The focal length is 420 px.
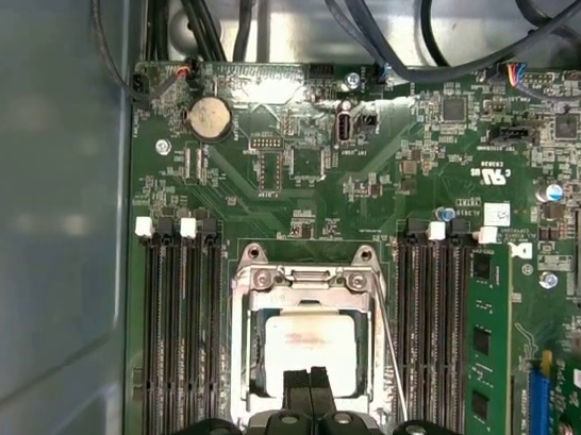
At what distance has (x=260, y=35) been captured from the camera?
0.228 metres

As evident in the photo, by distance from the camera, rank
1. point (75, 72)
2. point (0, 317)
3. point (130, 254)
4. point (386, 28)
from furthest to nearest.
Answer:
point (386, 28) > point (130, 254) > point (75, 72) > point (0, 317)

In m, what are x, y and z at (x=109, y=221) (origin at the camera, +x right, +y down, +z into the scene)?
(-0.083, 0.002, 0.192)

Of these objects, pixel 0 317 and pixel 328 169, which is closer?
pixel 0 317

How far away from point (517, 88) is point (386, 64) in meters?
0.077

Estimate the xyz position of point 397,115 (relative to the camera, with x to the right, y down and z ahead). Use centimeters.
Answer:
(5.4, -5.2, 21.4)

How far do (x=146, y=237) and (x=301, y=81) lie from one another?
10.8 cm

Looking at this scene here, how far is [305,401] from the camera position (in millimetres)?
129

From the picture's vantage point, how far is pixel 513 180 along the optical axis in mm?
214

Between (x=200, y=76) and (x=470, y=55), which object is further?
(x=470, y=55)

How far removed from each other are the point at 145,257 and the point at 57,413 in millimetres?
78

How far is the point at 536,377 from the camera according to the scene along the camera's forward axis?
0.206 metres

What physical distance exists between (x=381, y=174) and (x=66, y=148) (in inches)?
5.56

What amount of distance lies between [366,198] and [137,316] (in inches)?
5.03

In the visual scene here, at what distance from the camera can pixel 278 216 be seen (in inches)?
8.30

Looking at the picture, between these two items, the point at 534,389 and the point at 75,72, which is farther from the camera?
the point at 534,389

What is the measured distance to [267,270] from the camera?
0.204 metres

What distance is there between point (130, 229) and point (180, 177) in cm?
3.6

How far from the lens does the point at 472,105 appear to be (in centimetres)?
21.5

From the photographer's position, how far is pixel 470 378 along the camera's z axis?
0.202 meters

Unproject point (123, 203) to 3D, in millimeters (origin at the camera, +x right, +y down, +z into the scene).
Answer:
(-82, -7, 205)

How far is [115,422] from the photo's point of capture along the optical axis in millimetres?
203

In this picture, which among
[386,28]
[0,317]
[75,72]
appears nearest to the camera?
[0,317]
